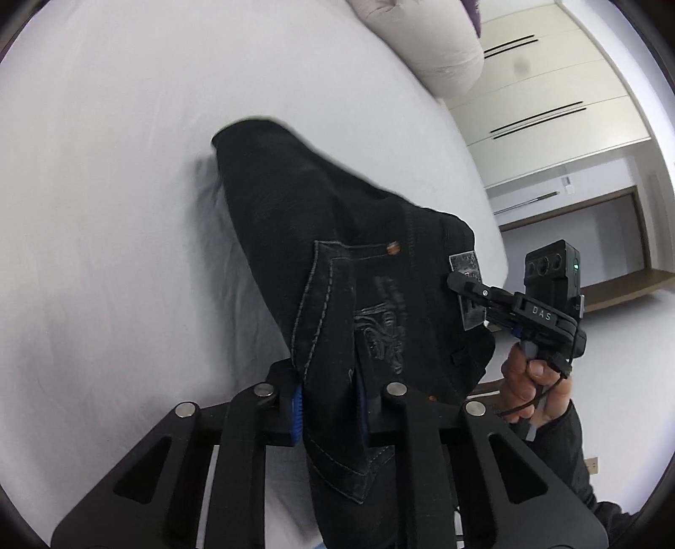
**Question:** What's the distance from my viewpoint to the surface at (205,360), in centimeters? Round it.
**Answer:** 14 centimetres.

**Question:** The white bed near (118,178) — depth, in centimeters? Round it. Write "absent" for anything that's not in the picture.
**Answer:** 12 centimetres.

